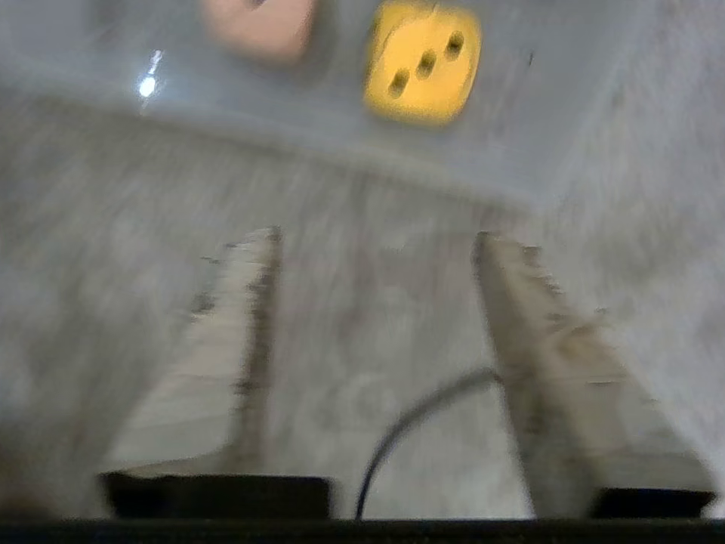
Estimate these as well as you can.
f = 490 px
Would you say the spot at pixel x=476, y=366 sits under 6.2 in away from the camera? no
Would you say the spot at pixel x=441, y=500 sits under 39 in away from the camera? yes
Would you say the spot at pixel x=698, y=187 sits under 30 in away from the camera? yes
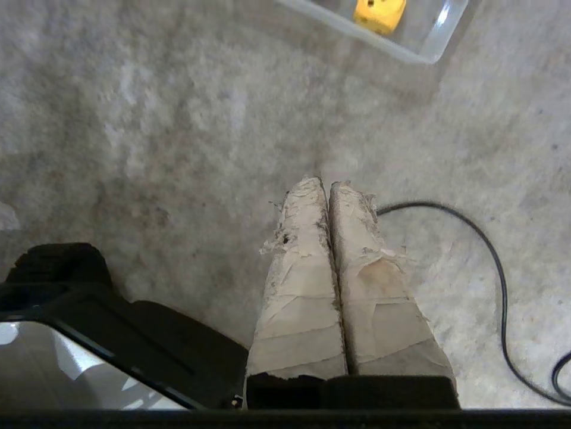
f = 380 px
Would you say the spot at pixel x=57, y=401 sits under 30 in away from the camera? yes
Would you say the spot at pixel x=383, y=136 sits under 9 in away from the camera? no
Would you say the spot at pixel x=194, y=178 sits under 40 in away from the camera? yes
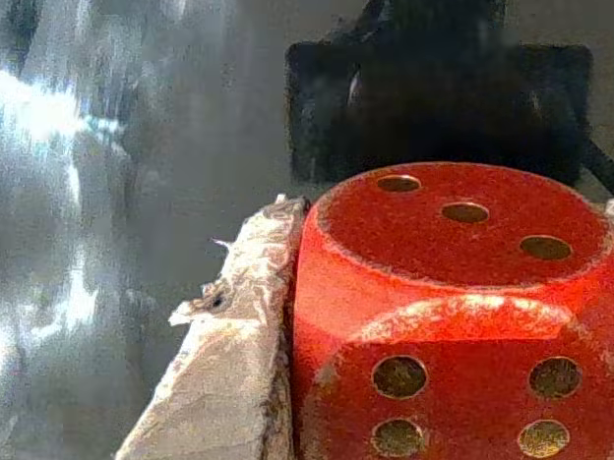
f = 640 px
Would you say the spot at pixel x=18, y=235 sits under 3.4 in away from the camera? no
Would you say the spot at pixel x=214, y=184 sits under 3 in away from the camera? no
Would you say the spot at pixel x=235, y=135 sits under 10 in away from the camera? yes
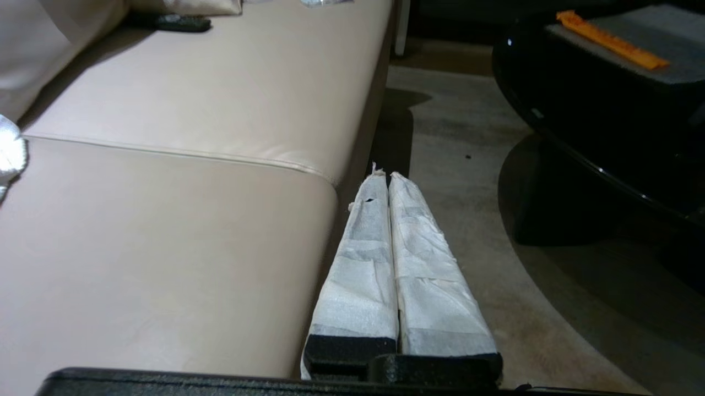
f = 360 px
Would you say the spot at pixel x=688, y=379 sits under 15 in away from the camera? no
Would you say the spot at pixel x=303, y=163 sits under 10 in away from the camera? no
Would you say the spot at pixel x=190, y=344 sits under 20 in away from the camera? yes
